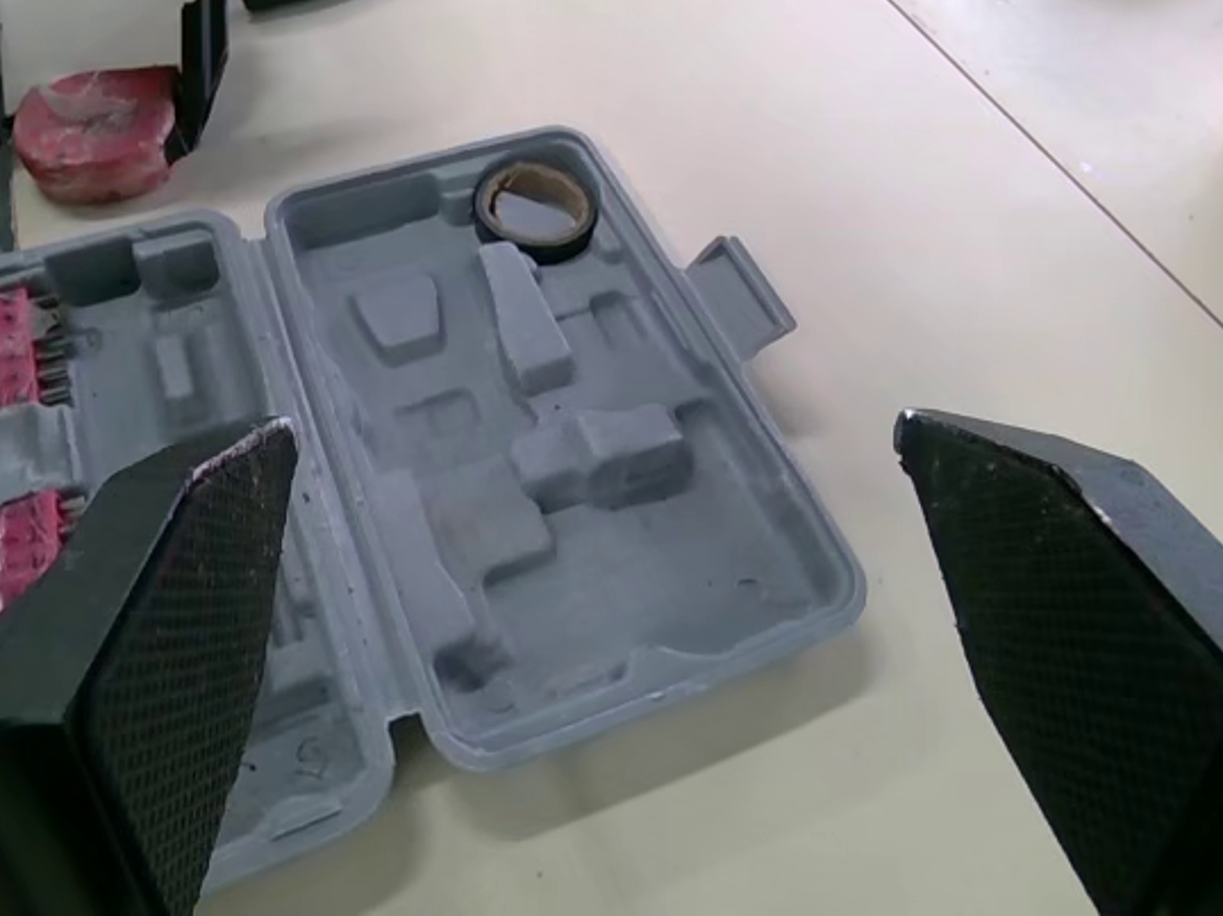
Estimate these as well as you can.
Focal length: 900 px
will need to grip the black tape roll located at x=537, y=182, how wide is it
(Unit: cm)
4.5 centimeters
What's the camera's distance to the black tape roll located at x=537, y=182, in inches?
12.9 inches
